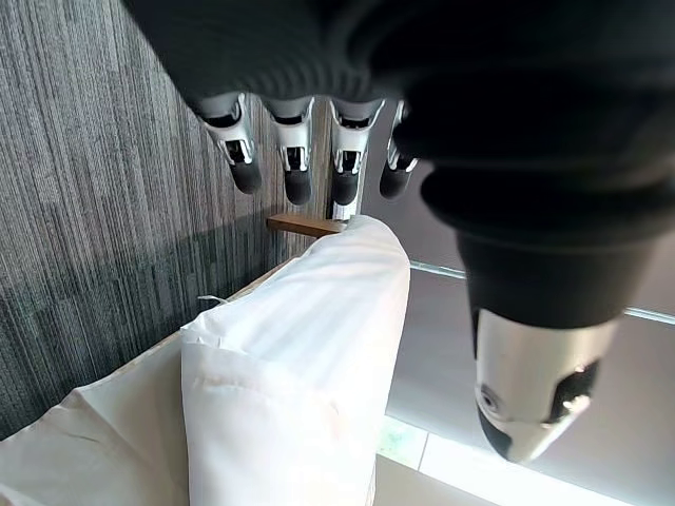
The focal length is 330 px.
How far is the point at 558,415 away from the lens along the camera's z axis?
0.08 metres

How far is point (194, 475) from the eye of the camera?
27.2cm

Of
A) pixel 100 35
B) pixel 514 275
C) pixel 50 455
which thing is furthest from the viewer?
pixel 100 35

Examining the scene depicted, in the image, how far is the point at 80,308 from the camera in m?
0.63

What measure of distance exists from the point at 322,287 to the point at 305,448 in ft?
1.01

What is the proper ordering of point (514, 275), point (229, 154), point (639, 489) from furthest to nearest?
point (639, 489) → point (229, 154) → point (514, 275)

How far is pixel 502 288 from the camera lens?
6.8 cm

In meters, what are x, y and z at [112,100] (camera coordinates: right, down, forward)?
(-0.420, -0.311, 0.597)

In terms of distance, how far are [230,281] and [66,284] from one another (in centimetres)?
46.7

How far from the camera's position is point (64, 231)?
57.5cm

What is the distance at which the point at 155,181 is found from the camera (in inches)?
28.05

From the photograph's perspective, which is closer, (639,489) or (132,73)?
(132,73)

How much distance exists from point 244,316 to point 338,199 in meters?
0.32

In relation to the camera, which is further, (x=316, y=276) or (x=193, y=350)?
(x=316, y=276)

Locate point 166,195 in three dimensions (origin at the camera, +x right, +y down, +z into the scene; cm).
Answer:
(-40.2, -17.3, 74.6)

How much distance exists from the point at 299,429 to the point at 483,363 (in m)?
0.31

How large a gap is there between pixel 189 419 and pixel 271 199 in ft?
3.14

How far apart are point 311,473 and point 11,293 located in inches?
21.87

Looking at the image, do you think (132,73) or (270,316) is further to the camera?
(132,73)

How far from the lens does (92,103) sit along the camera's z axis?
0.57 m

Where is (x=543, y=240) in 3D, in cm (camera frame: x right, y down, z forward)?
(3.5, -0.5, 5.8)

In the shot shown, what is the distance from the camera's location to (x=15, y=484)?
0.26 meters

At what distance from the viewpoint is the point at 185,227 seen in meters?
0.82
